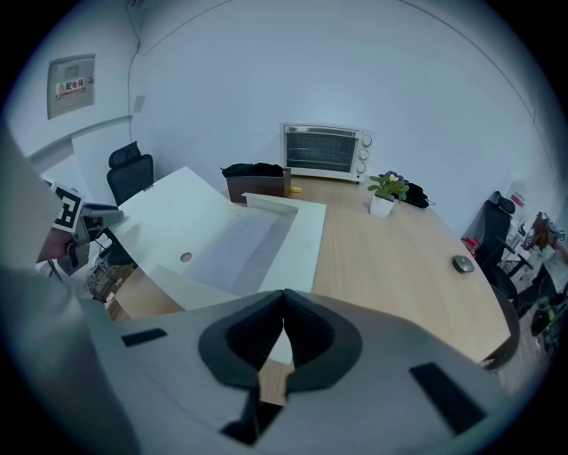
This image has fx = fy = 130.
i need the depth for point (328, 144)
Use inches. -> 21.2 inches
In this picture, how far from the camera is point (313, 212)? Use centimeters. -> 29.9 centimeters
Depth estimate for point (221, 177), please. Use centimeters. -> 105.6 centimeters
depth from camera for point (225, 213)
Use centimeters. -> 39.2 centimeters
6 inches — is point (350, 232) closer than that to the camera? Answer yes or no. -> No
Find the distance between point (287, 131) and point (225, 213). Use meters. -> 0.453 meters
